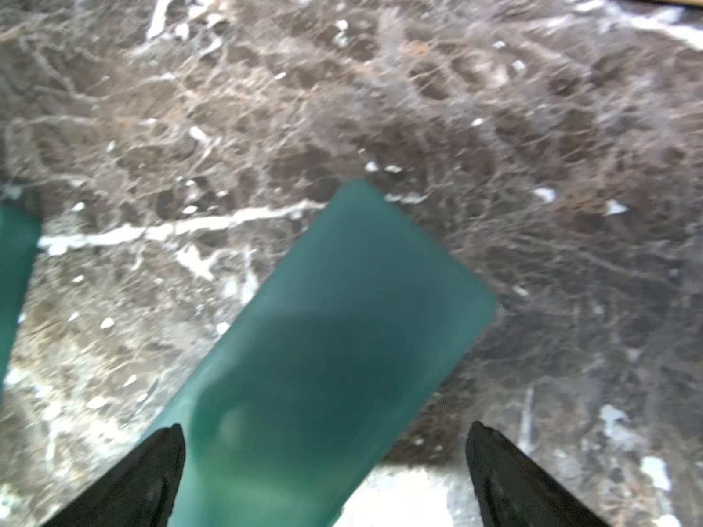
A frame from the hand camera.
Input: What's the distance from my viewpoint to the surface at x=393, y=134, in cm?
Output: About 13.2 centimetres
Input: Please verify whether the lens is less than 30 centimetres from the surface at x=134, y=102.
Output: Yes
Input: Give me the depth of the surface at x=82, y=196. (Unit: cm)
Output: About 12.7 centimetres
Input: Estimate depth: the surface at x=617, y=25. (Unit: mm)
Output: About 137 millimetres
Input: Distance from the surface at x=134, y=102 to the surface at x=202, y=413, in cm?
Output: About 13.5 centimetres
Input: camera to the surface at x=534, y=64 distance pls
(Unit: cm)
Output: About 13.6 centimetres
